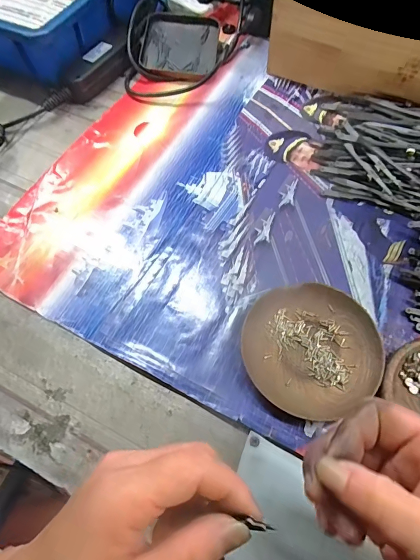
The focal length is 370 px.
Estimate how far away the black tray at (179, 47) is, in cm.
50.7
